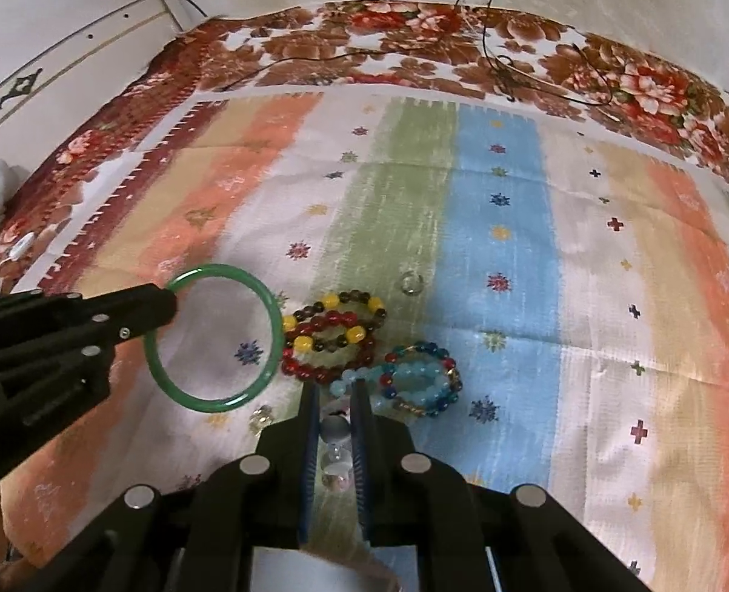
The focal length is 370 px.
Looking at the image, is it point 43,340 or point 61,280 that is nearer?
point 43,340

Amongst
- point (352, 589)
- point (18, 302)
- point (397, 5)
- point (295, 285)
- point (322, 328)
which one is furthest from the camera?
point (397, 5)

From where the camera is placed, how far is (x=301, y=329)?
29.9cm

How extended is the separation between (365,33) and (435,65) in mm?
223

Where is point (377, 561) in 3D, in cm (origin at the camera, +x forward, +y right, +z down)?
(19.9, 1.2, 17.3)

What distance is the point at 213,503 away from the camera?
6.1cm

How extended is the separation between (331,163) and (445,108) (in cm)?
22.1

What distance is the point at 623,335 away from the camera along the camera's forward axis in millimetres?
277

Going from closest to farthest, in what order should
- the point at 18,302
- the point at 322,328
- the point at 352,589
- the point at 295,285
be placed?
the point at 18,302, the point at 352,589, the point at 322,328, the point at 295,285

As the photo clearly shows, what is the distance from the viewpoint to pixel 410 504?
69mm

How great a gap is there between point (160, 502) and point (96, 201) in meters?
0.575

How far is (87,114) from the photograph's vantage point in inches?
26.33

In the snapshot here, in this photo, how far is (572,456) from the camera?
0.741 feet

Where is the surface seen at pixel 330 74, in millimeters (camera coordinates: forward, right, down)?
(612, -57, -419)

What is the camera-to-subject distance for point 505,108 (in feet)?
1.689

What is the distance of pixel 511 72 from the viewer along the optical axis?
0.603 metres

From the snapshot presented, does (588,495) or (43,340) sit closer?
(43,340)

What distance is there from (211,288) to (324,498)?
219 millimetres

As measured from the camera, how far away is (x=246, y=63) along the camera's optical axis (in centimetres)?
68.7

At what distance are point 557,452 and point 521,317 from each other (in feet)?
0.385

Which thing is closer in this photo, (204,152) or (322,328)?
(322,328)

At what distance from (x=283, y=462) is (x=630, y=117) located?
802mm

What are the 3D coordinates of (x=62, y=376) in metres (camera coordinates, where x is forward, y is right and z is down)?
(0.085, -0.092, 0.025)
